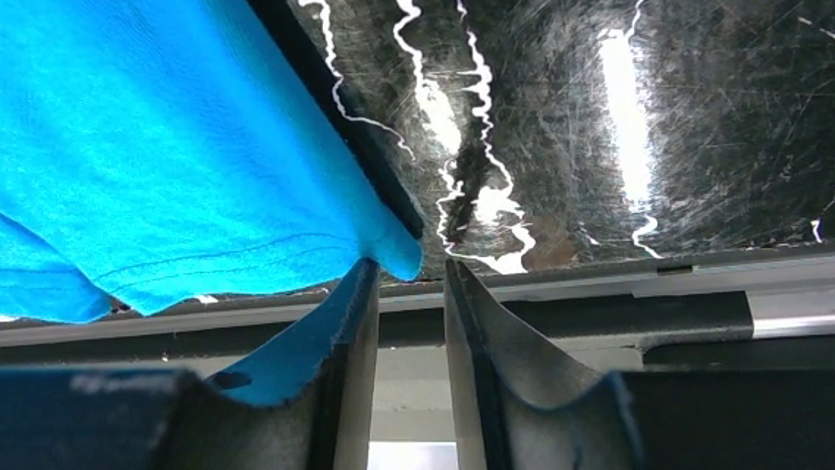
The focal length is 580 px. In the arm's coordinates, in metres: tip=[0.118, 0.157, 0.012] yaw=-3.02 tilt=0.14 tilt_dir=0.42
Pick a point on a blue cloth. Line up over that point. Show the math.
Blue cloth: at (138, 147)
Going straight down, the gripper lands at: (411, 266)
Offset right in the image ~ -0.059 m
Offset up in the image ~ 0.039 m
Image right, in the arm's axes = (cos(yaw), sin(yaw)) = (cos(-3.02), sin(-3.02)) = (-0.993, -0.121)
Image up, in the arm's axes = (-sin(yaw), cos(yaw)) = (0.121, -0.993)
Move = offset right * image right + offset up * image up = -0.059 * (-0.993, -0.121) + 0.039 * (0.121, -0.993) = (0.063, -0.032) m
Target = tip + move = (0.118, 0.157) + (0.063, -0.032) = (0.181, 0.125) m
Distance to move = sqrt(0.063**2 + (-0.032)**2) = 0.071 m
Lined up already (within 0.02 m)? 0.071 >= 0.02, so no
